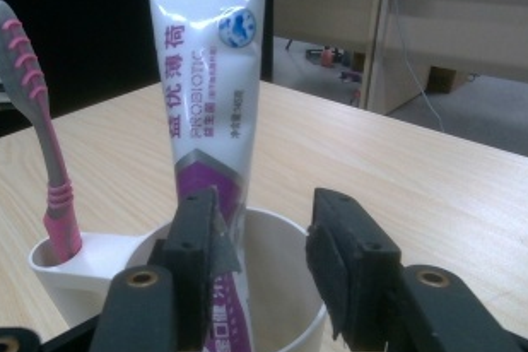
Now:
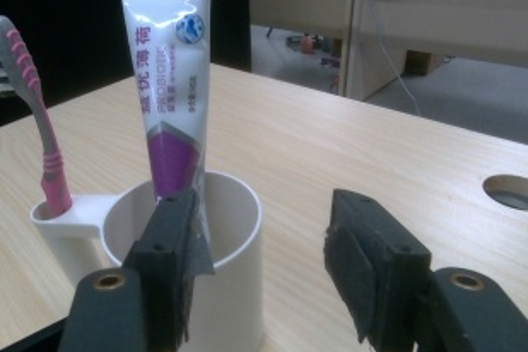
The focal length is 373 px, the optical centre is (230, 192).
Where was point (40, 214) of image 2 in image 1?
[41, 256]
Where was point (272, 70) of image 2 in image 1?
[291, 83]
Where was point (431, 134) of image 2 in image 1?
[489, 161]
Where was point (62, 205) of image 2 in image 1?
[69, 248]
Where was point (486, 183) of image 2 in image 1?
out of view
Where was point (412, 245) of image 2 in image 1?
on the gripper
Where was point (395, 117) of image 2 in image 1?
[445, 139]
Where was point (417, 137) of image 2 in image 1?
[473, 164]
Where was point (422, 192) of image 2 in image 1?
[488, 231]
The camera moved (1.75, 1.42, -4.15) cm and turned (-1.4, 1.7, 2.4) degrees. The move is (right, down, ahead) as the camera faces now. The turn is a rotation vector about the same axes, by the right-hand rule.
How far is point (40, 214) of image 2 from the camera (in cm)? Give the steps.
Match in image 1: (41, 256)
Lens distortion: small
With the camera's turn undone = (41, 256) rotated by (1.4, -1.7, -2.4) degrees = (30, 256)
Parallax in y = 256 - 214 = 42 px
Pixels from centre = 256 - 192 = 64 px
Depth = (focal length · move down - pixels from centre · move ahead) / parallax = (373 · 1.42 - 64 · (-4.15)) / 42 = (529.66 - (-265.6)) / 42 = 795.26 / 42 = 18.9 cm
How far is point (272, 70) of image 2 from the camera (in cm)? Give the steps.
Match in image 1: (291, 83)
Lens distortion: small
With the camera's turn undone = (291, 83) rotated by (1.4, -1.7, -2.4) degrees = (275, 71)
Parallax in x = 275 - 272 = 3 px, too small to triangulate
Estimated depth ≈ 257.9 cm
